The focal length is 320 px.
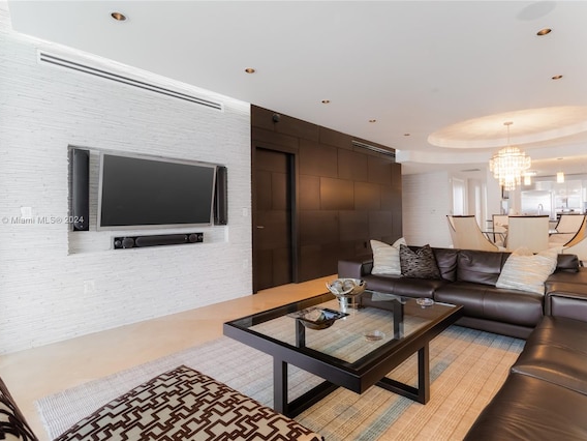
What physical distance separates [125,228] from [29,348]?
1.37 m

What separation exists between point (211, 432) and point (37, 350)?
8.64 feet

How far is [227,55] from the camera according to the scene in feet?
10.6

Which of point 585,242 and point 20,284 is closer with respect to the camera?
point 20,284

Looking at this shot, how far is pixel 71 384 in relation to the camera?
2237 millimetres

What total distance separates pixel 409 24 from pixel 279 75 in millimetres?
1493

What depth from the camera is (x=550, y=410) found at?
128cm

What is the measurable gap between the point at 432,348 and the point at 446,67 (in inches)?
116

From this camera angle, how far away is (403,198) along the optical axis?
10459 millimetres

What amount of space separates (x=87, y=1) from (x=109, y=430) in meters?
2.88

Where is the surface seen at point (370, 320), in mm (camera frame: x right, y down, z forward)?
(551, 719, 2315)

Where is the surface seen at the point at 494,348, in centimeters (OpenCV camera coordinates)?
(176, 112, 286)

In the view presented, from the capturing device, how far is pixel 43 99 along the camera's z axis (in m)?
2.92

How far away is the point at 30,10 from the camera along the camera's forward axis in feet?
8.19

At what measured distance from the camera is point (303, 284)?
214 inches

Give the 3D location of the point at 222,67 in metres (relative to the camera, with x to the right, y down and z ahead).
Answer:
(-0.79, -1.68, 3.49)

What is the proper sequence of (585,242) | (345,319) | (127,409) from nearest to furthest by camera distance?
(127,409), (345,319), (585,242)

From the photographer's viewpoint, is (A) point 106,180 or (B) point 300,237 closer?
(A) point 106,180

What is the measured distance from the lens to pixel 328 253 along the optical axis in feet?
19.8

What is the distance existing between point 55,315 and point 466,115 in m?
6.18

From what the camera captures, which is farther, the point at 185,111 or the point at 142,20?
the point at 185,111

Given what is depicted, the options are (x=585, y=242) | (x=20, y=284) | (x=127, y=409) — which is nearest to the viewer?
(x=127, y=409)

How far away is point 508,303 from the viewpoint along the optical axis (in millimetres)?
2919
